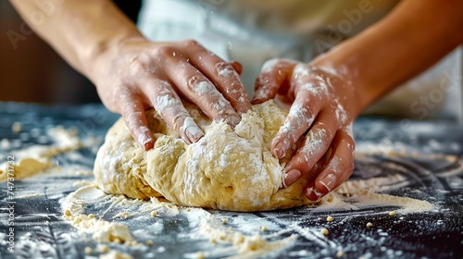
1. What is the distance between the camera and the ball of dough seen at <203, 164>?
Estimated at 78.9 cm.
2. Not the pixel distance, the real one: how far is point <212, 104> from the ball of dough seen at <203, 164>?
Somewhere around 6.6 cm.
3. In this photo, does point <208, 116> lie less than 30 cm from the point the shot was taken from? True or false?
False.
